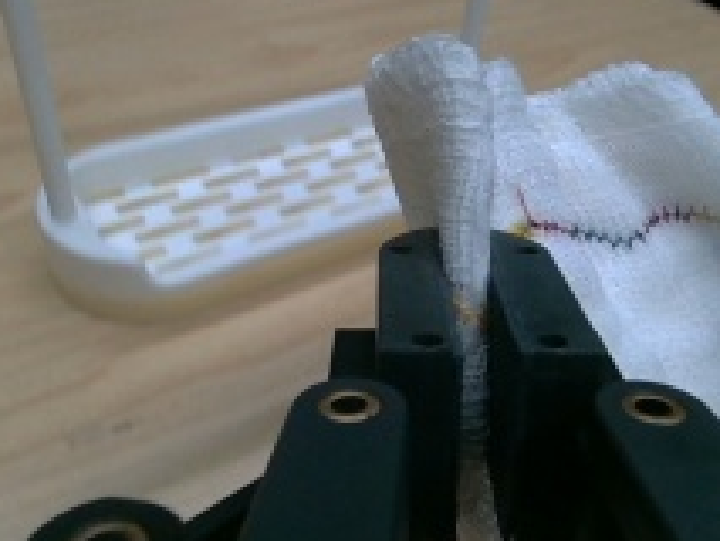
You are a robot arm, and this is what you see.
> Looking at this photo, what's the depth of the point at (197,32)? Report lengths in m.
About 0.384 m
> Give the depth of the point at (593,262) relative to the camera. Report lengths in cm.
About 13.9 cm
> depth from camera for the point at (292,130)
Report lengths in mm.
About 288 mm
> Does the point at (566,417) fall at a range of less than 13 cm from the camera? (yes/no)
Yes
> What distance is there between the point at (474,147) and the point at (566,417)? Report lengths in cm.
About 4.0 cm
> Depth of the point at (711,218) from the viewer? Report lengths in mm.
About 152 mm
